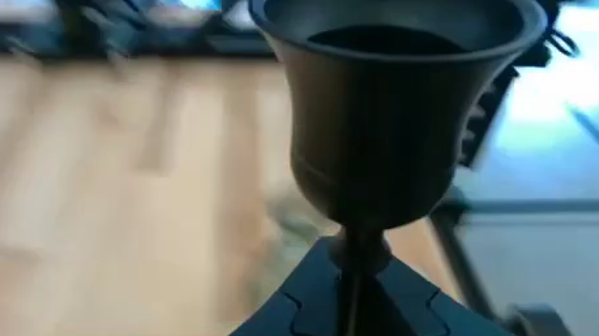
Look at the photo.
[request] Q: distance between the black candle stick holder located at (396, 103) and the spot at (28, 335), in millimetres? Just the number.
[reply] 305
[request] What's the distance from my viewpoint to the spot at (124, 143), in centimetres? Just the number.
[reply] 43.0
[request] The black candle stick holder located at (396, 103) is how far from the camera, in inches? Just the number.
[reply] 2.6
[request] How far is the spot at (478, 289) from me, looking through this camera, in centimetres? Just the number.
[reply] 32.0
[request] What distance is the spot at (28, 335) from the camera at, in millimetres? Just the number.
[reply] 272
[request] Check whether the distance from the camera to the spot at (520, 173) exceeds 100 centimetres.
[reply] yes
